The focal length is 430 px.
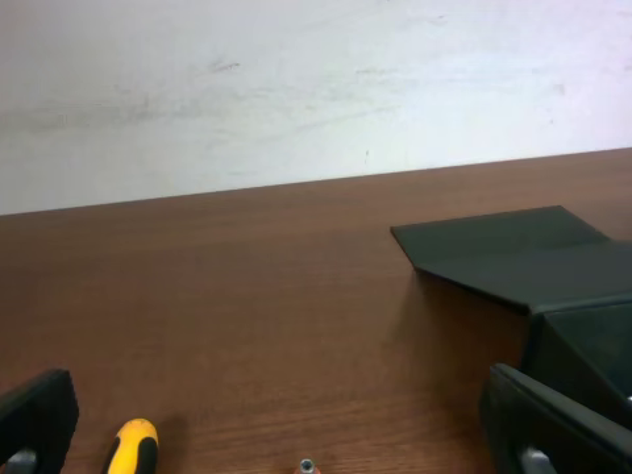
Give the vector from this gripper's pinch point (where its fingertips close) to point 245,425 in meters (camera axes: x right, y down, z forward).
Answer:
(-0.038, 0.091, 0.185)

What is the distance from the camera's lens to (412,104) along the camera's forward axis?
610 millimetres

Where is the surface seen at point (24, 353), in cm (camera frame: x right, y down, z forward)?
(-24.9, 10.0, 34.2)

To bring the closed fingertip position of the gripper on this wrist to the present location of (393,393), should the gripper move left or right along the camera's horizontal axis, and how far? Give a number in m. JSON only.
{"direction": "right", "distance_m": 0.062}

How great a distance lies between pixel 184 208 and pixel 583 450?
1.848ft

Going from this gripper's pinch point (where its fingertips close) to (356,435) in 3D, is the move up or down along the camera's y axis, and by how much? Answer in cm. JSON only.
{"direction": "down", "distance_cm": 9.2}

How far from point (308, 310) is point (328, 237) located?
0.424 ft

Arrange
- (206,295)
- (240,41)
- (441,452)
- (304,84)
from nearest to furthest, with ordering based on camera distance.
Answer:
1. (441,452)
2. (206,295)
3. (240,41)
4. (304,84)

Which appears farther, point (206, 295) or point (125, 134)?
point (125, 134)

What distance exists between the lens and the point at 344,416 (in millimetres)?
285

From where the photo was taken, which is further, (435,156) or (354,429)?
(435,156)

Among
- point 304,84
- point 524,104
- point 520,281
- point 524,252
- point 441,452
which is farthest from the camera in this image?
point 524,104

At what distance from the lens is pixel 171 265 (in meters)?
0.46

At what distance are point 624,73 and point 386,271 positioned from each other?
491mm

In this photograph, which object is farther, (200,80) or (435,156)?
(435,156)

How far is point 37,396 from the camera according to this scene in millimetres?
77

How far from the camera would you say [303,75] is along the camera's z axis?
1.864 feet

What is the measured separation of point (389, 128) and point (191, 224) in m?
0.31

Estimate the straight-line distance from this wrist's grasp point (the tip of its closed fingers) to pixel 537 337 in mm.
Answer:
218

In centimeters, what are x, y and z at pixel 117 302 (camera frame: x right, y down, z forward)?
(-19.4, 6.4, 40.2)

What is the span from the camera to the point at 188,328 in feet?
1.20

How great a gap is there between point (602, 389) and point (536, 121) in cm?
53.4

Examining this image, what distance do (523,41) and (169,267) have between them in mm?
540

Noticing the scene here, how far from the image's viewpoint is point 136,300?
401 mm

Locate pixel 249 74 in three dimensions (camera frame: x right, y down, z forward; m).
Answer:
(-0.088, -0.214, 0.557)

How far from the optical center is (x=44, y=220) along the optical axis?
0.57m

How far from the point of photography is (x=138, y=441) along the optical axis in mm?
237
